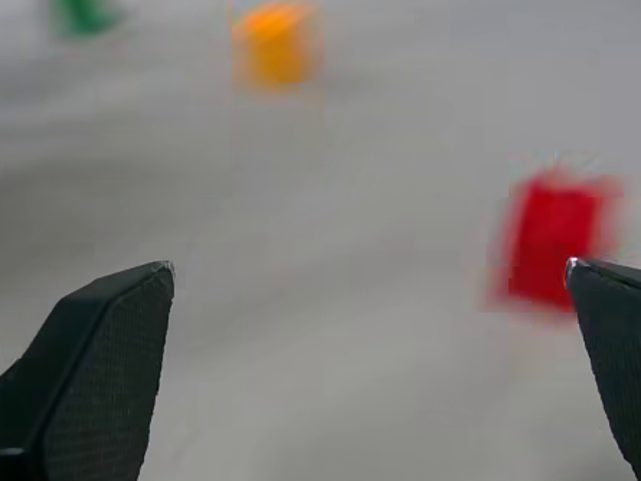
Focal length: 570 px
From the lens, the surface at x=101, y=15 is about 43 centimetres away.
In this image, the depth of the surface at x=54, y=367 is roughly 6 centimetres.
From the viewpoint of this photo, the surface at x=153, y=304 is 9 centimetres away.
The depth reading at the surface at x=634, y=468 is 8 centimetres.
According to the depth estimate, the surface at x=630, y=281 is 9 centimetres from the camera.
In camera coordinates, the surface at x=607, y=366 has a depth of 9 centimetres.
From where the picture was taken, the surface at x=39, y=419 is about 6 centimetres away.
